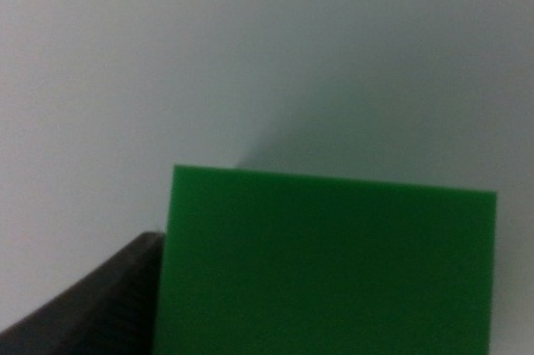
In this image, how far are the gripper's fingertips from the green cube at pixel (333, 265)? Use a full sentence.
Measured from the fingertips, the green cube at pixel (333, 265) is 0.017 m away.
